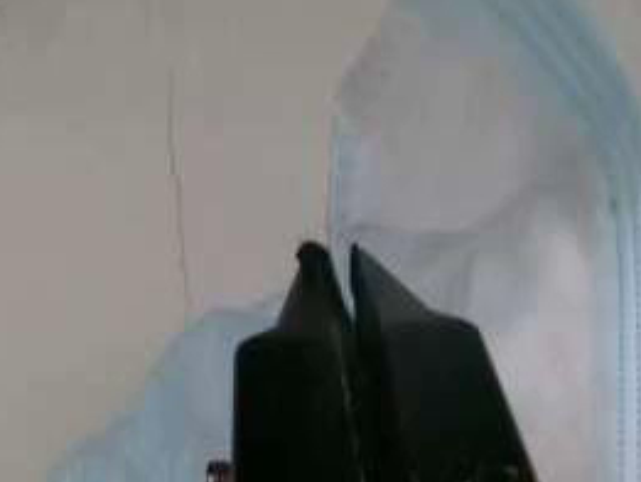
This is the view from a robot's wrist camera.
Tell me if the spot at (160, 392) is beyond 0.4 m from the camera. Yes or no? No
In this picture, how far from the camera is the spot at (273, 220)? 0.220 m
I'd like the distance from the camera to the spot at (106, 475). 0.153 m
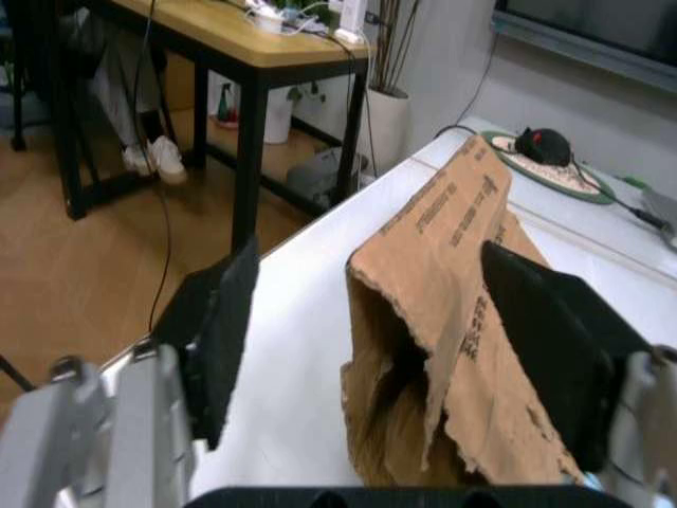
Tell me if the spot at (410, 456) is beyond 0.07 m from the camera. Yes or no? Yes
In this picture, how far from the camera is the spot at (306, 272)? 0.229 m
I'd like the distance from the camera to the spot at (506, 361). 0.143 m
